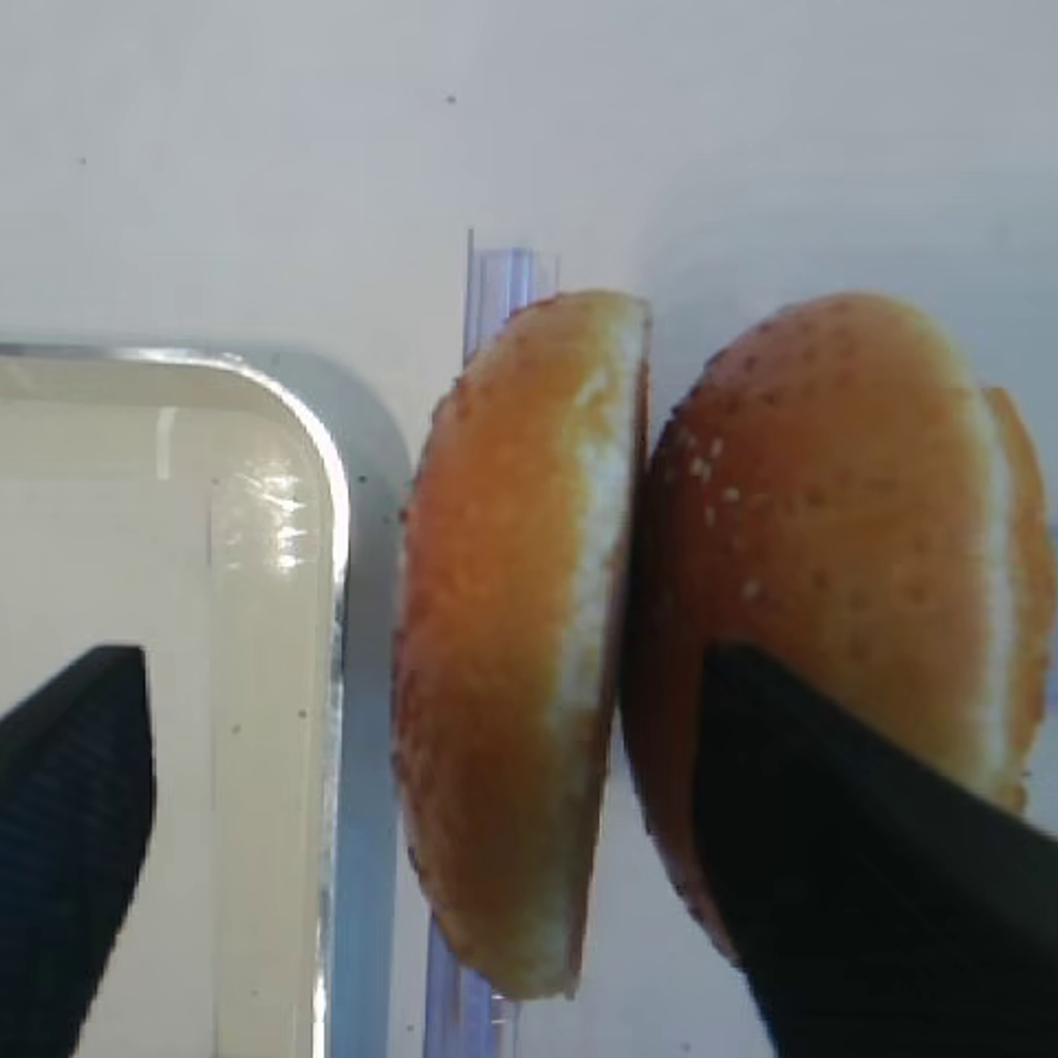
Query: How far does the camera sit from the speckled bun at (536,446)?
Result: 11.3 centimeters
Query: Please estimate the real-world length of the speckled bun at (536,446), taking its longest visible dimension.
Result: 8.0 centimeters
